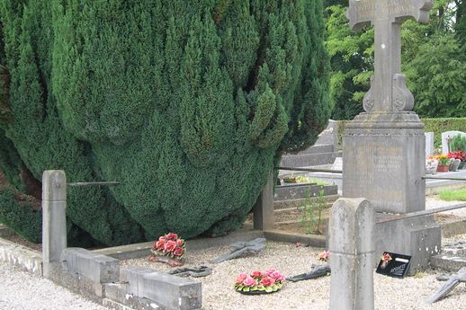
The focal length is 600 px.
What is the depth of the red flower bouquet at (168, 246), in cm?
618.0
